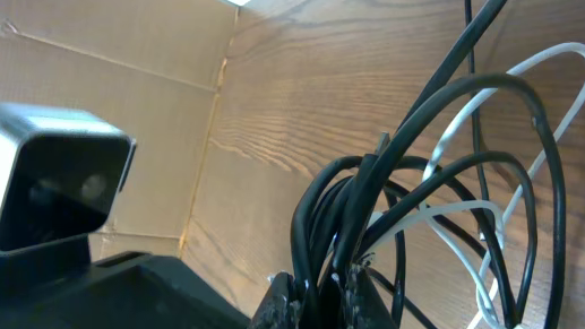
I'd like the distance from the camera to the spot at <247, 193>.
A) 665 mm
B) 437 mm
A

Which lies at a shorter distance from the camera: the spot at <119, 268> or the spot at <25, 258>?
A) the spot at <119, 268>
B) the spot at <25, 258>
B

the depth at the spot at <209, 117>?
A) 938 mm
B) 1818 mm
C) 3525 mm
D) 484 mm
A

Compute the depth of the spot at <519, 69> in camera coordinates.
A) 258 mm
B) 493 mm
A

